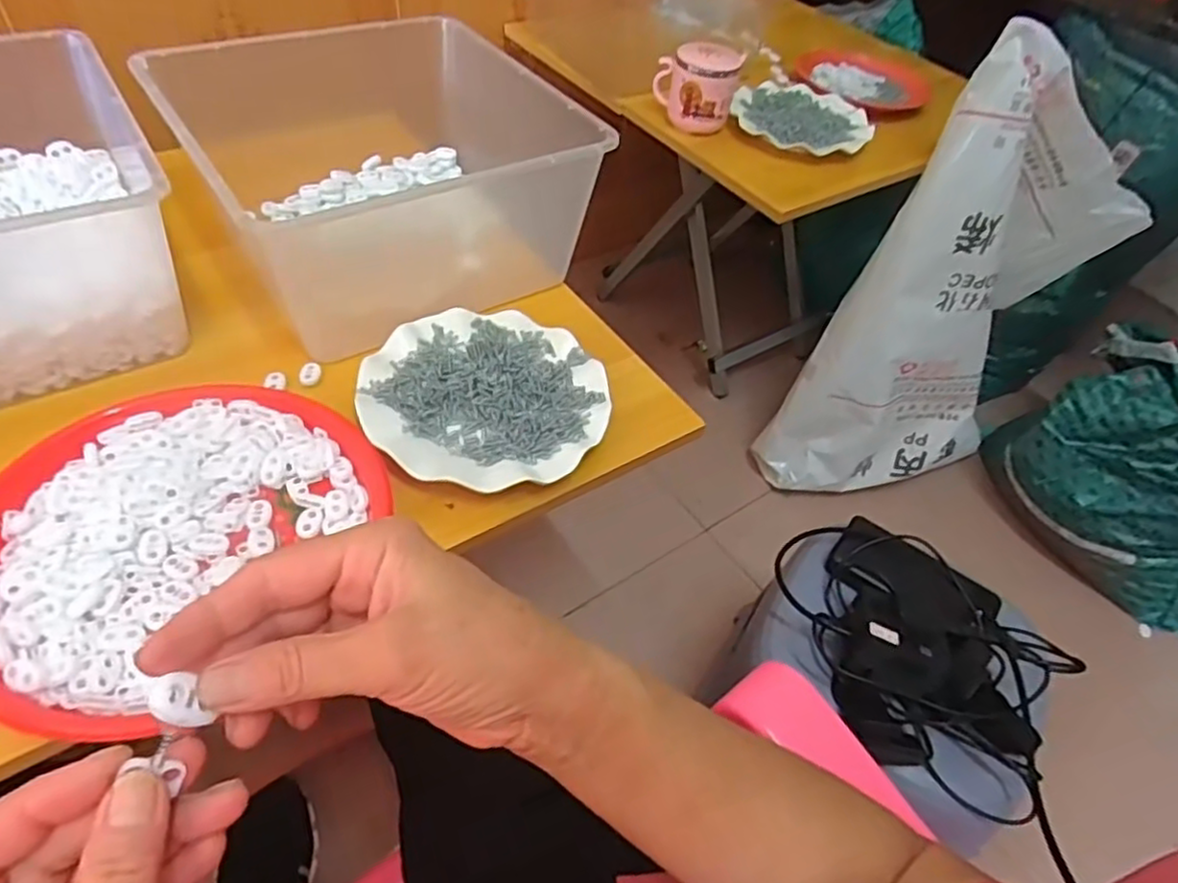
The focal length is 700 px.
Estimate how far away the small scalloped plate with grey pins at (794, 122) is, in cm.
92.3
